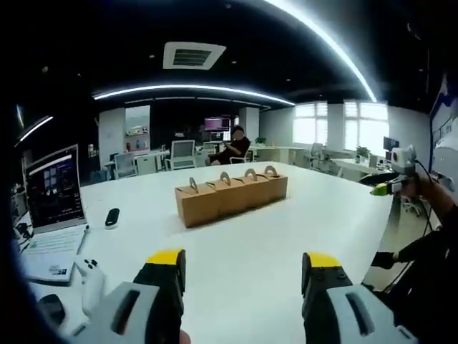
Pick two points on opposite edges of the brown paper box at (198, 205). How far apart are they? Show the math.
Real size ≈ 11.5 cm
Endpoints: (194, 181), (202, 224)
Apparent size = sqrt((202 - 194)^2 + (224 - 181)^2) = 44 px
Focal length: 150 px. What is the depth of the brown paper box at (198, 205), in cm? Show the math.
Depth = focal length * real size / apparent size = 150 * 11.5 / 44 = 39.2 cm
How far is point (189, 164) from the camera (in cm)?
272.2
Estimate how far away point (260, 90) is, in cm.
408.2
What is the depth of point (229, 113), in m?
5.786
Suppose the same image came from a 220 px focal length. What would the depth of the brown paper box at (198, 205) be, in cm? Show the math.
Depth = focal length * real size / apparent size = 220 * 11.5 / 44 = 57.5 cm
